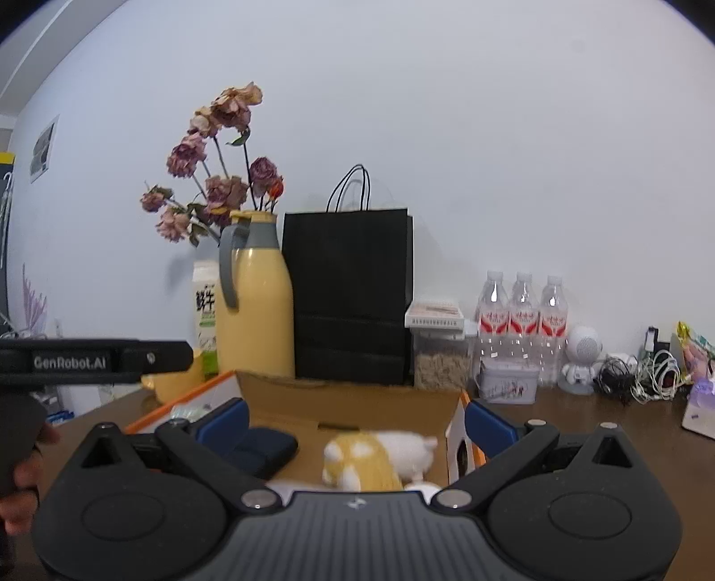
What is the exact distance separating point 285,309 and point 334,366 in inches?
6.06

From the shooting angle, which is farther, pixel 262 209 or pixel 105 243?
pixel 105 243

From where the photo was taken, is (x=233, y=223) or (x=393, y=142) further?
(x=393, y=142)

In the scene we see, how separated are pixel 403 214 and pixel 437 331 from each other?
205mm

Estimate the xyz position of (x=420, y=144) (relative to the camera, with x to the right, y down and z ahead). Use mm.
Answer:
(132, -377, 621)

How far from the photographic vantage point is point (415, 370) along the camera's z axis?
57.5 centimetres

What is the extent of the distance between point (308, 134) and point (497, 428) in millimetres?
762

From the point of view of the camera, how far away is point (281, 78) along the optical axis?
0.666 m

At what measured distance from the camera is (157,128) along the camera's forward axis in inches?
30.99

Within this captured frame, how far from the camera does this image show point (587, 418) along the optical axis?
17.16 inches

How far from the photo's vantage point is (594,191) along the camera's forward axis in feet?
1.752

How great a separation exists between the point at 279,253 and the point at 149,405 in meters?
0.342

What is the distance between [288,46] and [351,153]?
15.90 inches

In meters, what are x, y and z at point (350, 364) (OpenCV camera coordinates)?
(-0.014, 0.078, 0.614)

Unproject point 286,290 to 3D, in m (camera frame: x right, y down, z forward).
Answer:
(-0.118, -0.053, 0.538)

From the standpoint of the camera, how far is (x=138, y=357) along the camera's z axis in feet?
0.425

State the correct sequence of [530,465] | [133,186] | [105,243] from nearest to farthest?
[530,465] < [133,186] < [105,243]

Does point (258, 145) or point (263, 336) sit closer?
point (263, 336)

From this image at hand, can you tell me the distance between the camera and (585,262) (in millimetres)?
569

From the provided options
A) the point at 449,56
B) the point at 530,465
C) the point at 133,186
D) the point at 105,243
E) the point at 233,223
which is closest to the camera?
the point at 530,465

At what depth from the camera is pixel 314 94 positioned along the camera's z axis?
25.81 inches

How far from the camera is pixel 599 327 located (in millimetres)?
580

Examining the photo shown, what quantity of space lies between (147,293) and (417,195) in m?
0.834
